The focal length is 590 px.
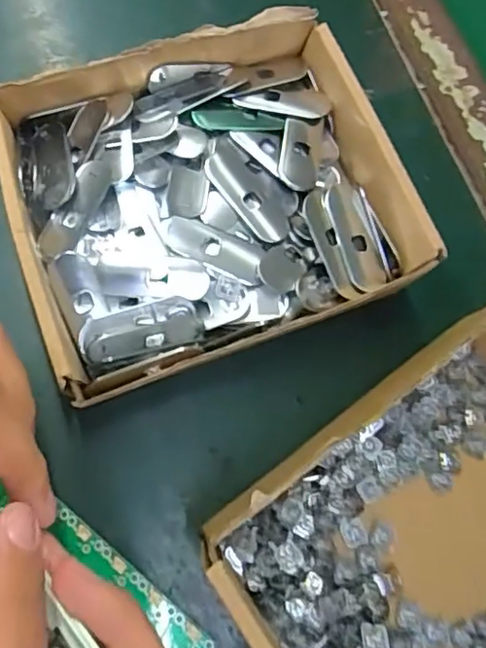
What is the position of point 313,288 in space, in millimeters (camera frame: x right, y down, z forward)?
(30, -18, 271)

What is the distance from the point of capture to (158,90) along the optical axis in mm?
274

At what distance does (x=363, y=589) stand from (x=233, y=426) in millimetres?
78

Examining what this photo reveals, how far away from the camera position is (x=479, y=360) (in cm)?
30.4

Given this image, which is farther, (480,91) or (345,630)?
(480,91)

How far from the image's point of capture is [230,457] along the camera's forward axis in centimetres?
28.5

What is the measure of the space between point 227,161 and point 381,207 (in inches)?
2.89

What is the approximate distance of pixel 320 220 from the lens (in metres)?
0.272

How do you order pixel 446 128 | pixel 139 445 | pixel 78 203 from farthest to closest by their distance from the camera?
pixel 446 128 > pixel 139 445 > pixel 78 203

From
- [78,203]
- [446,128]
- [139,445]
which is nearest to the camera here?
[78,203]

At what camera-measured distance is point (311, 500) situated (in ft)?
0.906

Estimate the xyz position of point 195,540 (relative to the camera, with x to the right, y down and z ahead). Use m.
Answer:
(-0.022, 0.088, 0.277)

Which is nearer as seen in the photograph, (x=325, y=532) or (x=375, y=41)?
(x=325, y=532)

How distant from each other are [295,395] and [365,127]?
0.127 meters

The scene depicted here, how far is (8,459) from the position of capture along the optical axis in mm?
178

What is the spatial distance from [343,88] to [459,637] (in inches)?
9.18

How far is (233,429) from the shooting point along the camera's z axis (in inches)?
11.27

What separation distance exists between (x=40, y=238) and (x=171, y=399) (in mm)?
94

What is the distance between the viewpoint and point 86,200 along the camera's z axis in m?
0.253

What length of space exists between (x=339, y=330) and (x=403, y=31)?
188 mm

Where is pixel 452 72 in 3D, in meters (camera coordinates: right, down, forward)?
(0.122, -0.148, 0.339)

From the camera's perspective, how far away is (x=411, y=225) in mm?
265
